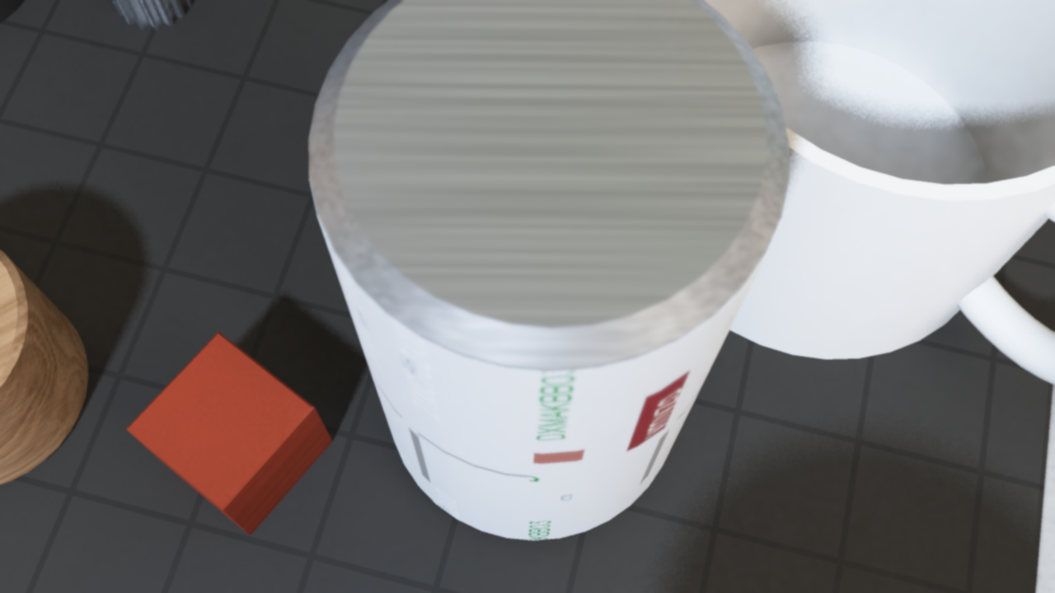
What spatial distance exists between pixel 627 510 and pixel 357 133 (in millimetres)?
133

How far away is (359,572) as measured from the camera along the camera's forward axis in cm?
25.1

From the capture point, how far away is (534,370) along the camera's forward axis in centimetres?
14.6

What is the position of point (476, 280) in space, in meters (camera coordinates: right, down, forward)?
(-0.006, -0.002, 0.145)

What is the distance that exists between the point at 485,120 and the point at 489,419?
0.04 m

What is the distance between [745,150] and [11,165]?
8.23 inches

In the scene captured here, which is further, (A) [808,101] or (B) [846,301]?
(A) [808,101]

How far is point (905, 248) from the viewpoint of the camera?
21.5 centimetres

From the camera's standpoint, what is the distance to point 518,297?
0.14 meters

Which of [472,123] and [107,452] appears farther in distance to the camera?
[107,452]

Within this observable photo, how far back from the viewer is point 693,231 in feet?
0.49

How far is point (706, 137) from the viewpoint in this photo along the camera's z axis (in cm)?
15.4

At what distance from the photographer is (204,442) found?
23.4cm

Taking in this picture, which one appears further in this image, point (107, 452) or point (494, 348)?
point (107, 452)

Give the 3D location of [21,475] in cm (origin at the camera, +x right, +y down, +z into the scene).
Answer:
(-11.4, 4.0, 25.8)

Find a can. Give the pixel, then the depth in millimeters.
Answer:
[545, 237], 148 millimeters

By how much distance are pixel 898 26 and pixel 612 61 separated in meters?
0.16

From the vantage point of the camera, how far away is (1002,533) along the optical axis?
256mm
